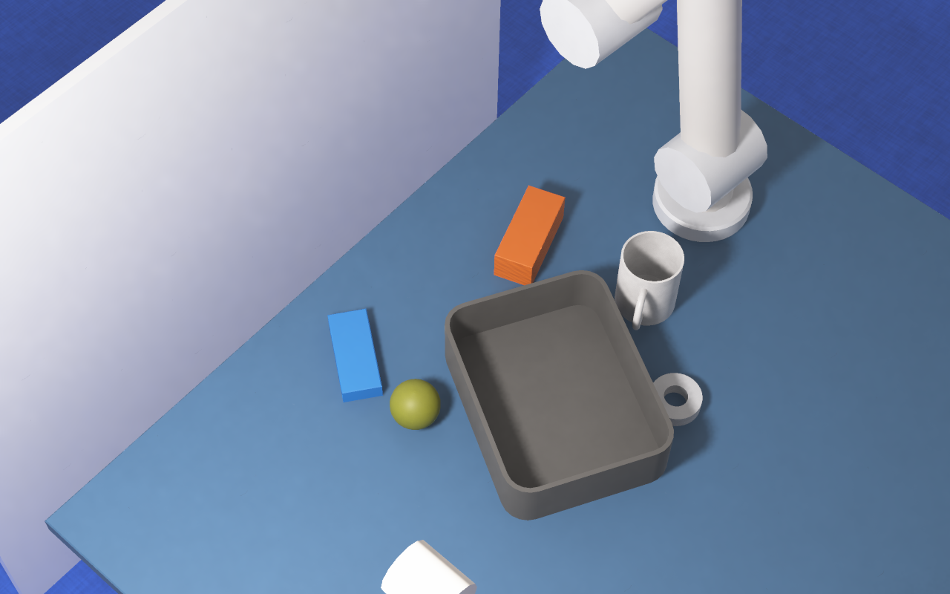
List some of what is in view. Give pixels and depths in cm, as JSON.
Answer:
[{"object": "ball", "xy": [415, 404], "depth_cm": 206.3}]

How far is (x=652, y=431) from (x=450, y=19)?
88.0 cm

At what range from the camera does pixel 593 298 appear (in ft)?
7.19

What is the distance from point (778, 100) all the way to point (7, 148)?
1.81 metres

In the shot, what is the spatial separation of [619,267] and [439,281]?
25.7 centimetres

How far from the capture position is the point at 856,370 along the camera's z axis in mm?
2169

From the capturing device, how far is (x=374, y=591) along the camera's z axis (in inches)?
78.40

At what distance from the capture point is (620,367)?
216.4cm

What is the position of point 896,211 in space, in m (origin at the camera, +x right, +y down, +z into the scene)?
(0.606, -0.123, 2.313)

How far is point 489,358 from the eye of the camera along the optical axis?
217.0cm

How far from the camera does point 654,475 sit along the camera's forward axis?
206.2 cm

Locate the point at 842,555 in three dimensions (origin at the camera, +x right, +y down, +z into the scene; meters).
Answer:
(0.462, 0.325, 2.022)

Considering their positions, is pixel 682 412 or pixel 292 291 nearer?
pixel 682 412

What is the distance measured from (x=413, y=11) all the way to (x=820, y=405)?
0.91 m

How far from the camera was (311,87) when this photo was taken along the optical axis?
2.43m

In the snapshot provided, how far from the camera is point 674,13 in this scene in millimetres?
3430
